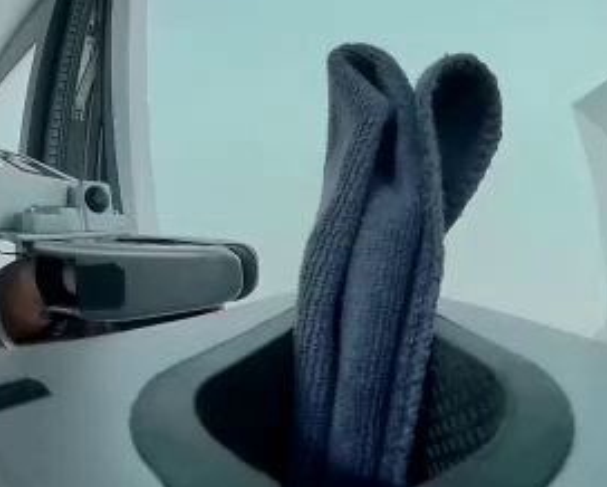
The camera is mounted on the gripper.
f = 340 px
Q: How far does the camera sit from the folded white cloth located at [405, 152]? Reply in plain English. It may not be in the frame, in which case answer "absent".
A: absent
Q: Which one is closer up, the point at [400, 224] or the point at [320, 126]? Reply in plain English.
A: The point at [400, 224] is closest.
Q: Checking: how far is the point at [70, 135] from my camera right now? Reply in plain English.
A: I'd estimate 49.4 centimeters.
